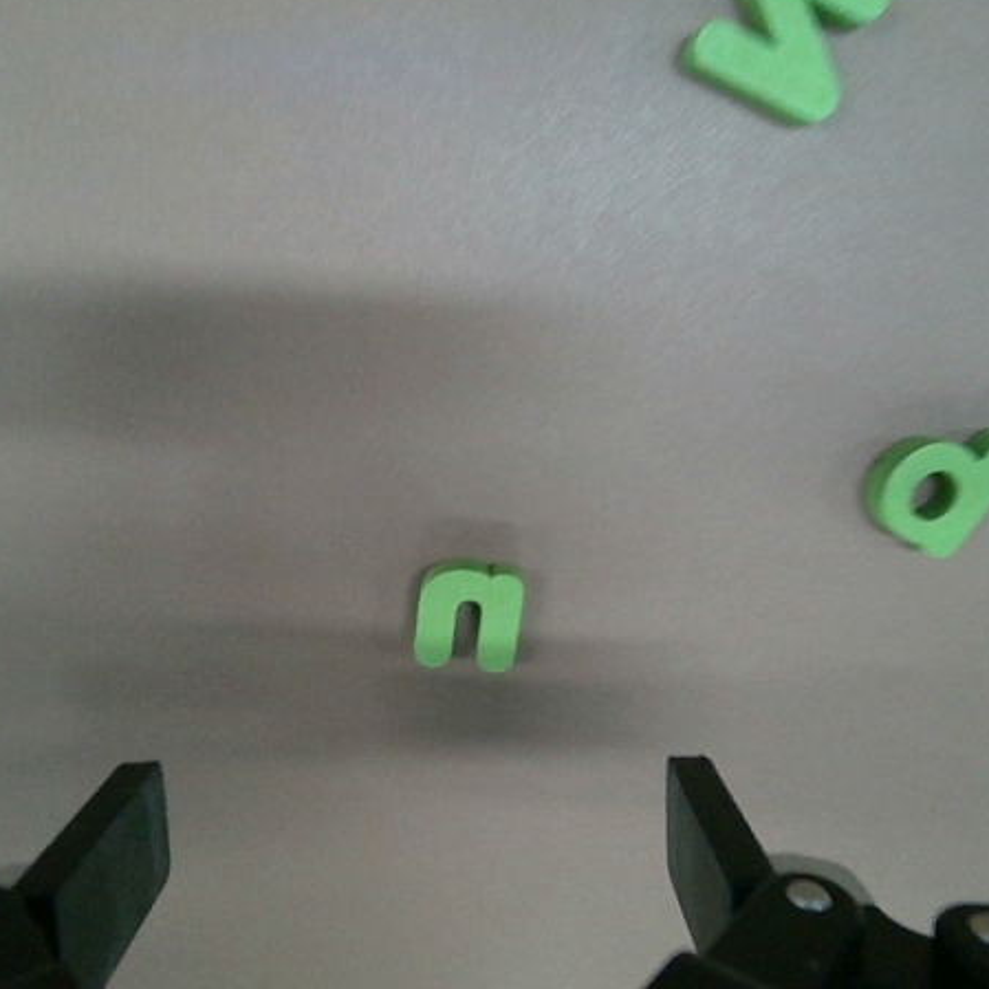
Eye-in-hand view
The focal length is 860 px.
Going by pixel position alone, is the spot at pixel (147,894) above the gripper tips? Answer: No.
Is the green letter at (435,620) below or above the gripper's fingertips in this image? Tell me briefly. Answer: The green letter at (435,620) appears above the gripper's fingertips in the image.
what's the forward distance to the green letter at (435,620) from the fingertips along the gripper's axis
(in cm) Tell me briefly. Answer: 2.9 cm or so.
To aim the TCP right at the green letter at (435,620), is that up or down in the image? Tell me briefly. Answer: Move the hand up.
